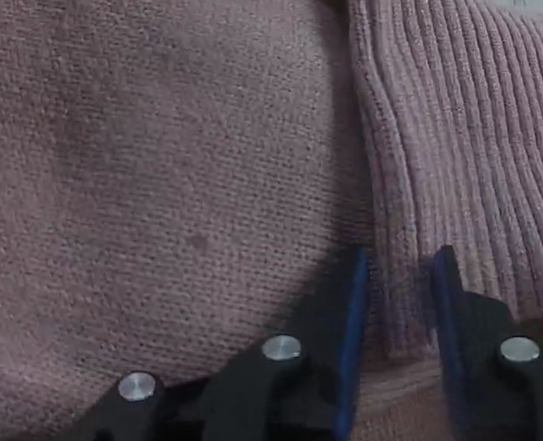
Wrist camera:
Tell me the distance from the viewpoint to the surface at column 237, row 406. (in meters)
approximately 0.072 m
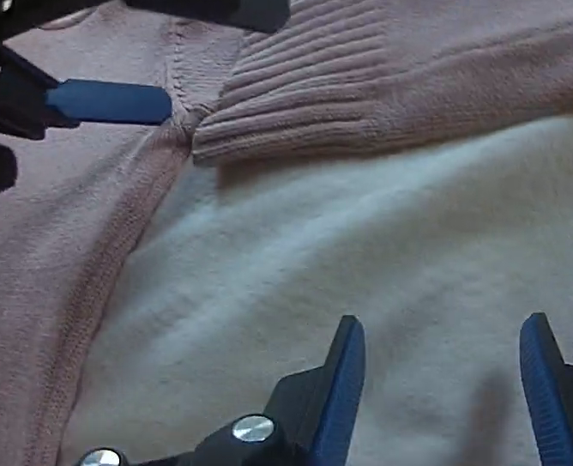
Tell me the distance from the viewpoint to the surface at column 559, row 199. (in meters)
approximately 0.131 m
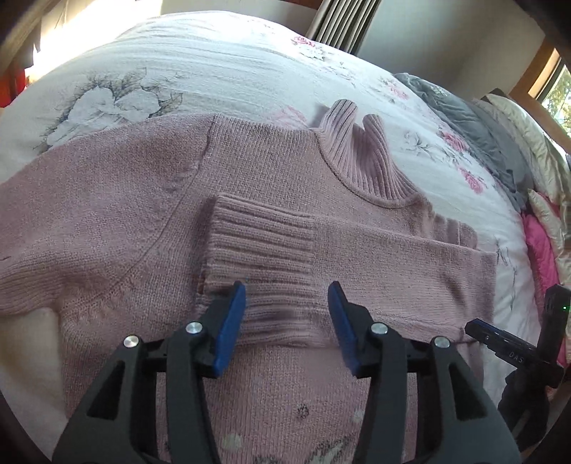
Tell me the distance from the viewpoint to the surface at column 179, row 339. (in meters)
approximately 0.067 m
